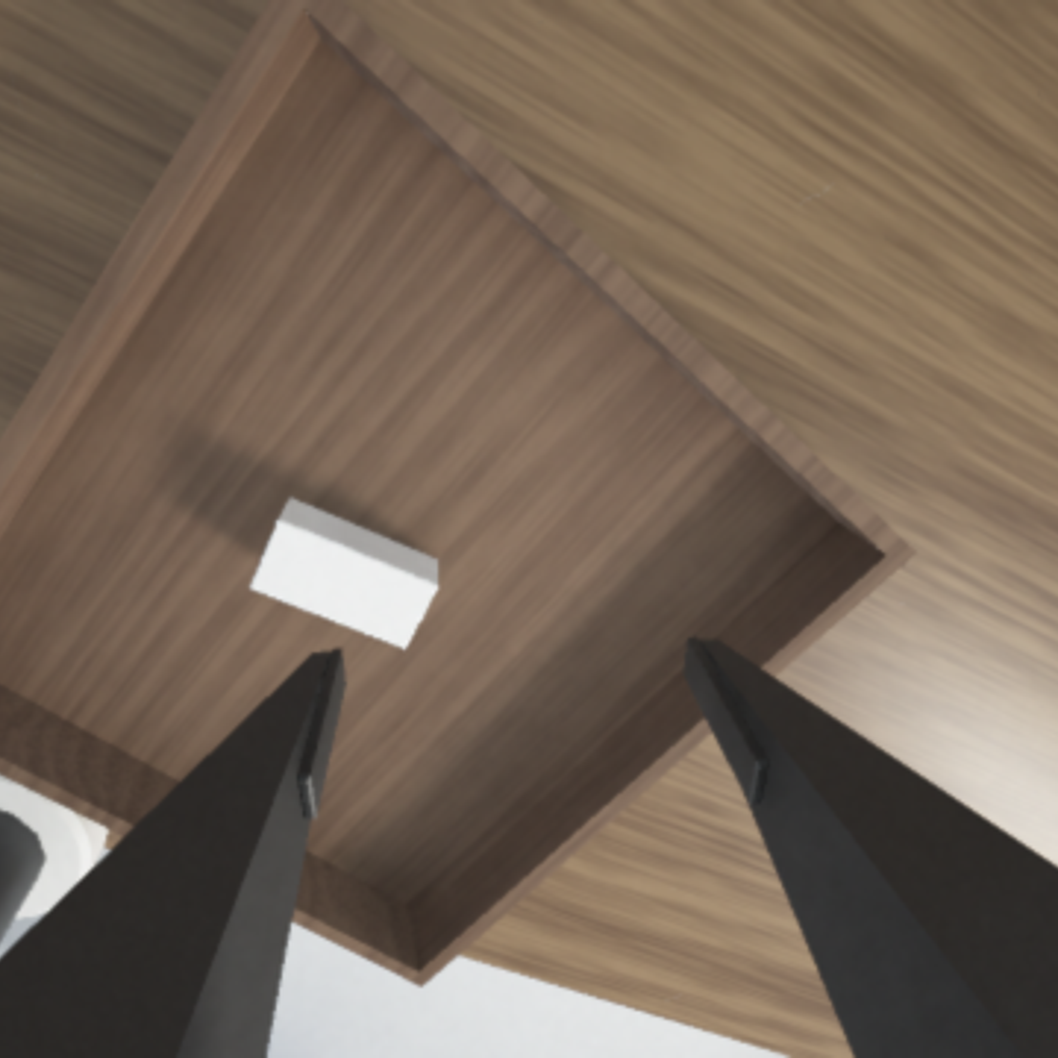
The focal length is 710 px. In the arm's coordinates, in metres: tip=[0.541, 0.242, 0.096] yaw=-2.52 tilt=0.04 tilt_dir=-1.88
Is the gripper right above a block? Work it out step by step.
Block: pixel (348, 574)
Spot straight below the gripper: (474, 467)
Error right in the picture ≈ -0.048 m
Error up in the picture ≈ -0.031 m
Picture right, in the arm's axes = (cos(yaw), sin(yaw)) = (cos(-2.52), sin(-2.52)) = (-0.813, -0.582)
Picture up, in the arm's axes = (-sin(yaw), cos(yaw)) = (0.582, -0.813)
Move = error right × picture right + error up × picture up = -0.048 × (-0.813, -0.582) + (-0.031) × (0.582, -0.813) = (0.021, 0.053) m
Target = tip + move = (0.541, 0.242) + (0.021, 0.053) = (0.562, 0.295) m
Distance to move = √(0.021² + 0.053²) = 0.057 m
Lined up (within 0.02 m)? 0.057 ≥ 0.02, so no
